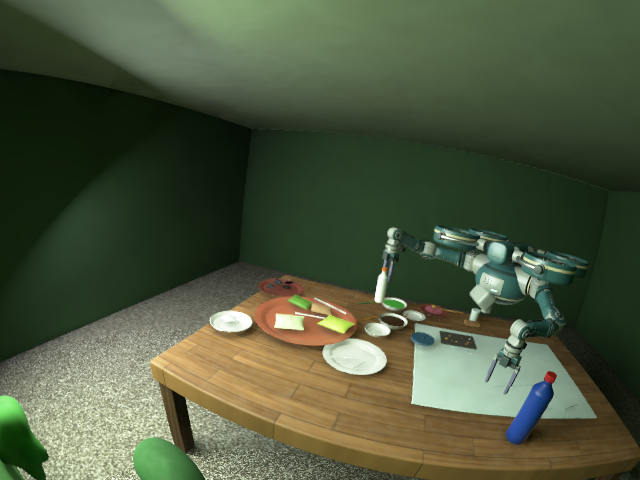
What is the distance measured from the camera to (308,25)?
1129 millimetres

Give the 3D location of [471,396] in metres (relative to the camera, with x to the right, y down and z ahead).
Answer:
(0.764, 0.789, 1.181)

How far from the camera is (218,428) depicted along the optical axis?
1588 millimetres

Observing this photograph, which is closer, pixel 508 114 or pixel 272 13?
pixel 272 13

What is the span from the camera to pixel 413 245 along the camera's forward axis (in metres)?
1.42

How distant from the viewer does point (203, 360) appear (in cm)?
128.7

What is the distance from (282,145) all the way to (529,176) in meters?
3.96

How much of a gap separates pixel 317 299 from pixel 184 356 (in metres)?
1.12

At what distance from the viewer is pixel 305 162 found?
14.897ft

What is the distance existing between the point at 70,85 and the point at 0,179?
1012 millimetres

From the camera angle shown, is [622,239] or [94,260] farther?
[622,239]

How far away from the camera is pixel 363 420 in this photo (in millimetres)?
1044

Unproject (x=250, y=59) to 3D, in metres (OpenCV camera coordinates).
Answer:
(-0.455, -1.182, 1.615)

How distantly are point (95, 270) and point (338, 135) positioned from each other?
3.78 meters

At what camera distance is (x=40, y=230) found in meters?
1.69

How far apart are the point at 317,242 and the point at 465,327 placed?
3013 mm

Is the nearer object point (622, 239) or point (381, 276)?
point (381, 276)

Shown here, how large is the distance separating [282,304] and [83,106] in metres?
2.54

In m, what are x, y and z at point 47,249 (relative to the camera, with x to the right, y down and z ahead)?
(-2.421, 0.084, 1.778)

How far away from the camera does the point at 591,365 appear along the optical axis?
2385mm

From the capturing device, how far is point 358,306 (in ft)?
7.29

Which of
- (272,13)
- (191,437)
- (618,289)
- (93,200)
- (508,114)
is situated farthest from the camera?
(618,289)

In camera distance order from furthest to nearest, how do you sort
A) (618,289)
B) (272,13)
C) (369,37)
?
(618,289)
(369,37)
(272,13)
